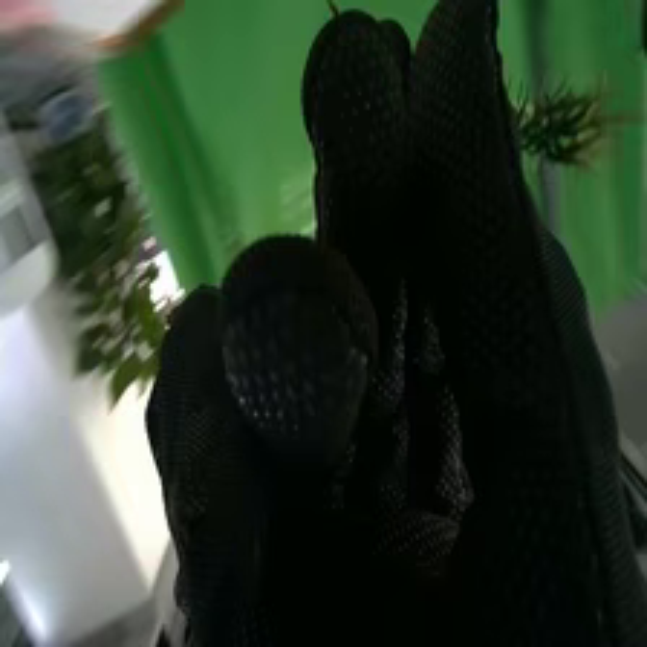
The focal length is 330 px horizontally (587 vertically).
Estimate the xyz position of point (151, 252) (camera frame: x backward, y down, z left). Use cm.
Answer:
(-293.1, -34.8, 157.9)

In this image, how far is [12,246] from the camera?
7.138 ft

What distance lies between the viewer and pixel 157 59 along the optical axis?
1286 millimetres

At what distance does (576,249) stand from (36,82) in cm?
325.3

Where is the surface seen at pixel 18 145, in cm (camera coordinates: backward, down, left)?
(-233.3, -71.0, 221.5)

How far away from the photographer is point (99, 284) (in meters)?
2.637

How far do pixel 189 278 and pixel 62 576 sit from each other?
2.367 meters

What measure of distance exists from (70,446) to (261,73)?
2337 millimetres

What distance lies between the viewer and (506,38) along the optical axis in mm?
1192

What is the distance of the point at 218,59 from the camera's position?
1259mm

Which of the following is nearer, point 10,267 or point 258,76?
point 258,76

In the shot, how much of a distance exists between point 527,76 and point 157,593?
10.639 ft

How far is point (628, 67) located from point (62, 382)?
335.6 cm

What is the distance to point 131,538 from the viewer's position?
2656 millimetres

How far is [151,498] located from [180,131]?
2277mm

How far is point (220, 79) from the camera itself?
1.277 m

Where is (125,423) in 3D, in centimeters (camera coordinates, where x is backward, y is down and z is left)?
(-278.3, 49.3, 172.5)

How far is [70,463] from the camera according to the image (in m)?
2.483

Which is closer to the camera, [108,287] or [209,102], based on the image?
[209,102]

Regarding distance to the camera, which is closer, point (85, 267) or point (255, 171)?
point (255, 171)

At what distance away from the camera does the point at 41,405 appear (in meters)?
2.384
